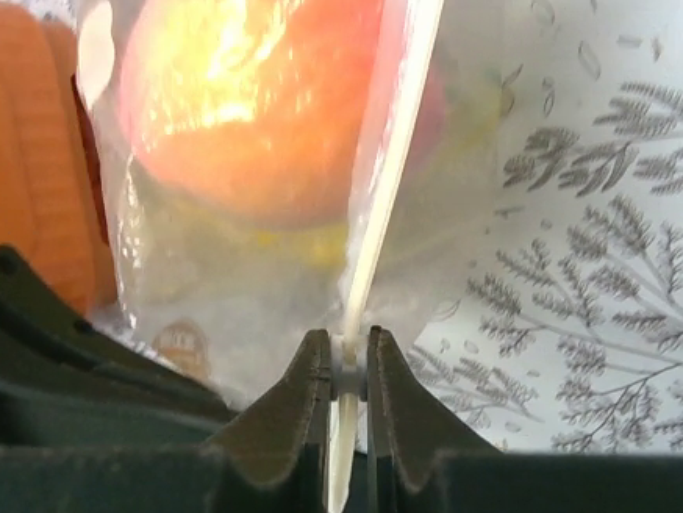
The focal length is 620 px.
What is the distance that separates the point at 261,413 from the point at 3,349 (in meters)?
0.11

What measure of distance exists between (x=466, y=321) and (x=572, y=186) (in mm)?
74

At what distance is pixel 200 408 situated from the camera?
0.577ft

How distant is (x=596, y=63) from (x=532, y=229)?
0.06 m

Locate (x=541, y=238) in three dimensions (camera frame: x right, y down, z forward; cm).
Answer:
(7.5, -0.7, 22.8)

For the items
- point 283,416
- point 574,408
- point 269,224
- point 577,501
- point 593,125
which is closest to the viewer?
point 577,501

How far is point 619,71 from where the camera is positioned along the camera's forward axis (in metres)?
0.20

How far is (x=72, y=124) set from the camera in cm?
44.0

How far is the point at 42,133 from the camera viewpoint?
0.42m

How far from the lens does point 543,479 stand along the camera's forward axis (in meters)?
0.03

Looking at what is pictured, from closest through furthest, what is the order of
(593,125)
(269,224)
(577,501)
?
(577,501) → (269,224) → (593,125)

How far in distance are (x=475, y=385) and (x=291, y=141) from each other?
0.507 feet

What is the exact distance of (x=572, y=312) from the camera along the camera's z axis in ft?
0.74

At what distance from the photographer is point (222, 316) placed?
6.93 inches

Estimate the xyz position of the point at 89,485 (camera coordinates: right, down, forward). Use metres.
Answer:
(-0.014, 0.012, 0.033)

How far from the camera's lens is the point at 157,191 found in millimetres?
181

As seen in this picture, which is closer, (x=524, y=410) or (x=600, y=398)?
(x=600, y=398)

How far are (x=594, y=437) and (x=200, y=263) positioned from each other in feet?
0.52

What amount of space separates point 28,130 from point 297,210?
33.4 centimetres

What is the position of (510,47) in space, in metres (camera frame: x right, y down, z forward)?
(0.062, -0.076, 0.223)

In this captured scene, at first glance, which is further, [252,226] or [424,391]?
[252,226]

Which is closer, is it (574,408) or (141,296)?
(141,296)

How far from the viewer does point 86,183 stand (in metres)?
0.45
